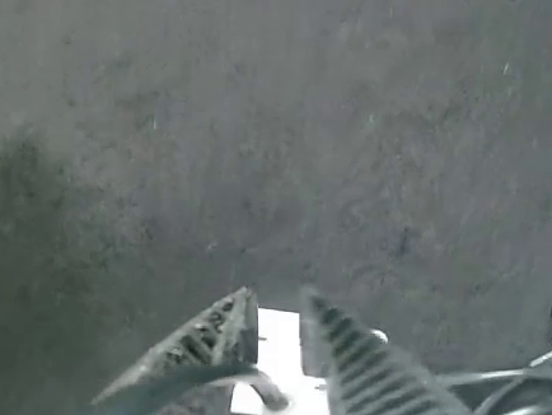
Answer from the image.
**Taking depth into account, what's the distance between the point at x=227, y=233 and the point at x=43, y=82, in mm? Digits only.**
82

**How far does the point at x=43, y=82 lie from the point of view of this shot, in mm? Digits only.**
205

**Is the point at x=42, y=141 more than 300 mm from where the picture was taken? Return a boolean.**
False

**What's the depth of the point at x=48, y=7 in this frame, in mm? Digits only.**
214

